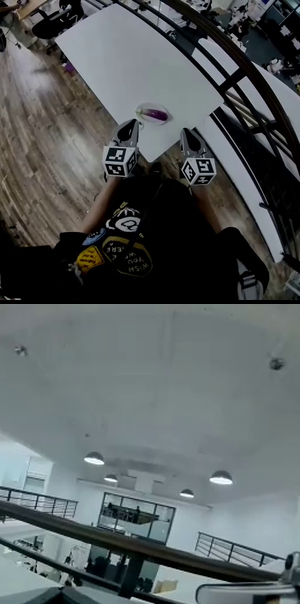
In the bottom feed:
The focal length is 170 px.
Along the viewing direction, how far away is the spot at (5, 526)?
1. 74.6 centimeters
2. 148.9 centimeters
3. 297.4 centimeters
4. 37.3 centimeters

3

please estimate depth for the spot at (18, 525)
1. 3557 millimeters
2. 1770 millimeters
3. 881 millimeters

1

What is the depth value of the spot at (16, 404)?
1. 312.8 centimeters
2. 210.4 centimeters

1

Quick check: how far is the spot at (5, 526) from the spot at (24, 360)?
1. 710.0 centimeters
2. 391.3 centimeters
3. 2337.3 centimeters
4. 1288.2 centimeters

2

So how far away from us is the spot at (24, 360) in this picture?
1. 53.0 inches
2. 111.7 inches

2

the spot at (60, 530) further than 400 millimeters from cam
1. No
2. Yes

2

